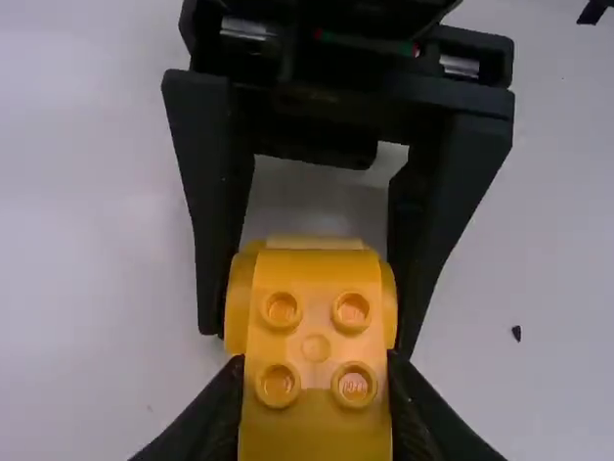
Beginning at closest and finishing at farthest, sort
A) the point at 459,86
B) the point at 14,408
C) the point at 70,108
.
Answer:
the point at 459,86 → the point at 14,408 → the point at 70,108

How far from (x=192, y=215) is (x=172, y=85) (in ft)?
0.118

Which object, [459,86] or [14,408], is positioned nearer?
[459,86]

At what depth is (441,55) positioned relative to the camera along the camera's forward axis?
4.36 inches

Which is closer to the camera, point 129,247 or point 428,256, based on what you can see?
point 428,256

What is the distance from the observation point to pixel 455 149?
0.348ft

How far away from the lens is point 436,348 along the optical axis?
14.7cm

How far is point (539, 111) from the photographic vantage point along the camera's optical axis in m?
0.220

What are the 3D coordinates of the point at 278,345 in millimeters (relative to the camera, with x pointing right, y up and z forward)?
(-6, -26, 84)

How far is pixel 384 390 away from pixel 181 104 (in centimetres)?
8.9

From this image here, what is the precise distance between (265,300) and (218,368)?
0.065 metres

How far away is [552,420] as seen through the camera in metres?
0.138

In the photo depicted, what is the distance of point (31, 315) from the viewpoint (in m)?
0.140

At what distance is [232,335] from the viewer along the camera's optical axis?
9.9cm

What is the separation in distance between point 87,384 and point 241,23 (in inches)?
4.97

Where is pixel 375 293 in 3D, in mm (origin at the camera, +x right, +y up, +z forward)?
(16, -15, 89)

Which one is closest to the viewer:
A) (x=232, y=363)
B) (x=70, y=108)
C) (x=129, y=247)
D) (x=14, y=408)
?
(x=232, y=363)

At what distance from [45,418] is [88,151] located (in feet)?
0.367

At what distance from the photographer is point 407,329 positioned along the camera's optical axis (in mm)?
120

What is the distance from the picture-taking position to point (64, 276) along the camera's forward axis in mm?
148

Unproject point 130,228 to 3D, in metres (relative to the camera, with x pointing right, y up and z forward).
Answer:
(-0.074, 0.001, 0.160)

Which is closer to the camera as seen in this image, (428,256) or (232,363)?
(232,363)
